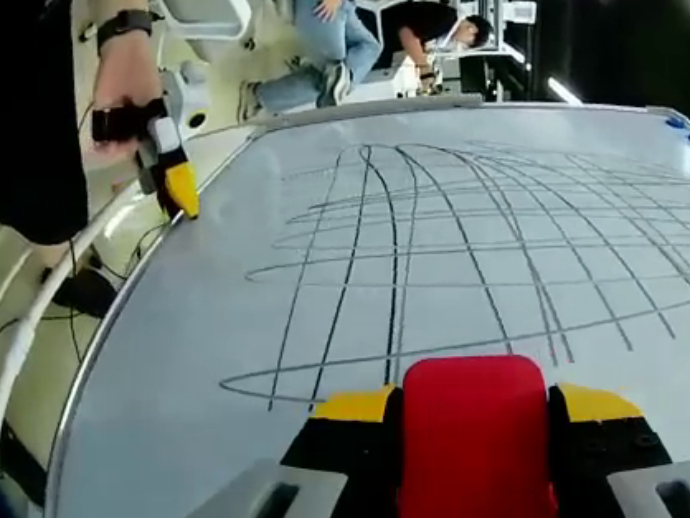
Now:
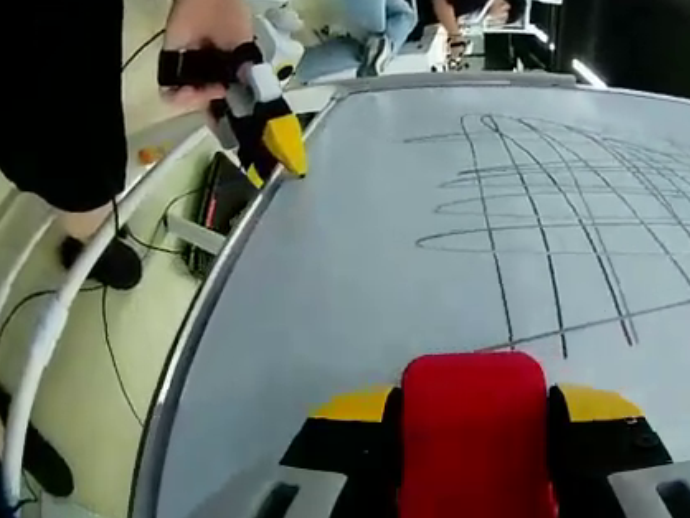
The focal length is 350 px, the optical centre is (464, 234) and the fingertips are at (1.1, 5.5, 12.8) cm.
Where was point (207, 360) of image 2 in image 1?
[106, 385]
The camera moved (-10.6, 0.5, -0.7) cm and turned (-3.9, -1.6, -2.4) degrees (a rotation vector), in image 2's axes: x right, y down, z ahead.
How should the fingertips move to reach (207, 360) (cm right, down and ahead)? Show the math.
In image 1: (106, 385)
Lens distortion: too large to triangulate
Depth ≈ 13.4 cm
Right of the camera ≈ -13.2 cm
Down from the camera ≈ 6.4 cm
From the fingertips = (right, down, depth) - fingertips = (-13.2, 6.4, 13.4) - (1.1, 5.5, 12.8) = (-14.3, 0.9, 0.6) cm
Would closing now pinch that exact spot? no
